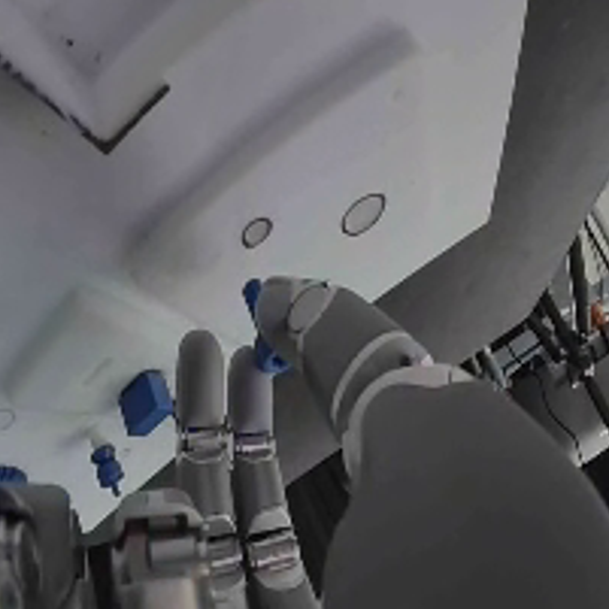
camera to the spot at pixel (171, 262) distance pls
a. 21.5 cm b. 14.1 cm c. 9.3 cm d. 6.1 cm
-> b
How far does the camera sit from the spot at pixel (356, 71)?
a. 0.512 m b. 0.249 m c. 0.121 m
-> c
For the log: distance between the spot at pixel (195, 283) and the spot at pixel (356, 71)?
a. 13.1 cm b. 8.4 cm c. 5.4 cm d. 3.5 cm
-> b
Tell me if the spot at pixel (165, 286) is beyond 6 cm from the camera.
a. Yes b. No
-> a
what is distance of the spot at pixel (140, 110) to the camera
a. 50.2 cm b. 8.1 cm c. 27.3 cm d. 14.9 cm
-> b
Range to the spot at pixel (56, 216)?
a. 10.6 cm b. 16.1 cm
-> a
